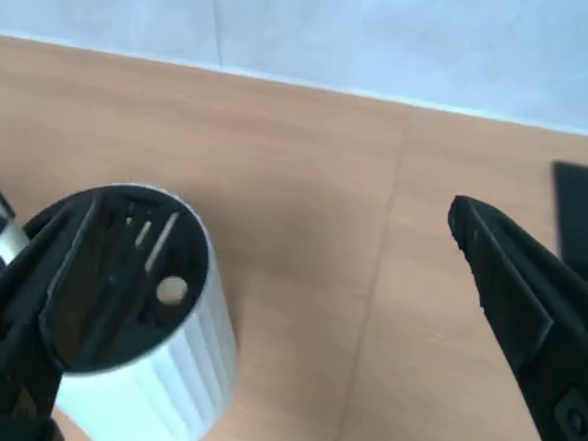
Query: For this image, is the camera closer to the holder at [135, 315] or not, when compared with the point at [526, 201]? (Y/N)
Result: Y
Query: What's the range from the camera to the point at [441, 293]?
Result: Close to 53.5 cm.
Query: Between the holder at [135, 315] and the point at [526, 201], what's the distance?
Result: About 54.4 cm.
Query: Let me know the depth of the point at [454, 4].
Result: It's about 61.2 cm away.
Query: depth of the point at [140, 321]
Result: Roughly 27.7 cm.
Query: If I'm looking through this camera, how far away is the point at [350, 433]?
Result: That's 43.4 cm.
